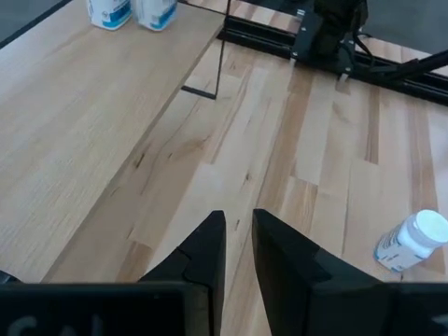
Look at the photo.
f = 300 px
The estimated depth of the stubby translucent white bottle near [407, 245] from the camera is 34 cm.
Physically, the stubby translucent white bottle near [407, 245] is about 9 cm in length.
